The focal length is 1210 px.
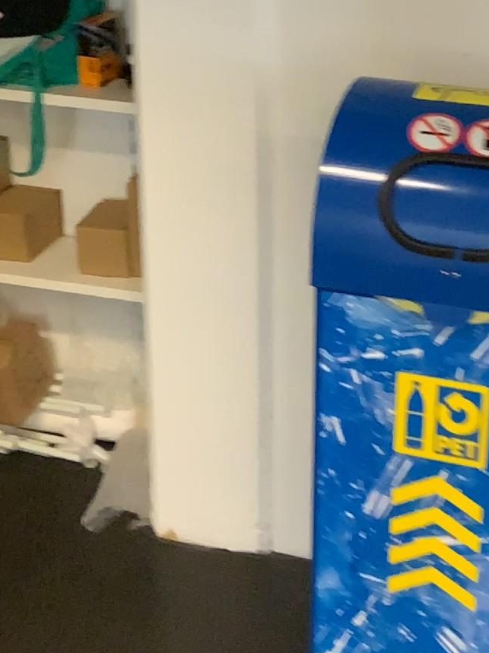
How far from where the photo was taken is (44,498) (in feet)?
8.66

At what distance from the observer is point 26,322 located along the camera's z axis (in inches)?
111

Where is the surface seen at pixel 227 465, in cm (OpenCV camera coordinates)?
(-3, 26, 238)

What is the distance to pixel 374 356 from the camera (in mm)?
1624

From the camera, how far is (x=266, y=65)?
1.99 meters

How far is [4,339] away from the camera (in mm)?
2763

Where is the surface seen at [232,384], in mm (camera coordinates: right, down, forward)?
(-21, 107, 2293)

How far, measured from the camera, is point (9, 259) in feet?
8.48

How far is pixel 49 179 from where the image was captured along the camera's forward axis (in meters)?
2.60

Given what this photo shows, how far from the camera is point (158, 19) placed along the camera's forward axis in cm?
201

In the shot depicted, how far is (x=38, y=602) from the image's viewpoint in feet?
7.76

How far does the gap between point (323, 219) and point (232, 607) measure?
1.02 meters

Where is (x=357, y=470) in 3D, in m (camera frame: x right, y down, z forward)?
(0.16, 0.20, 1.72)
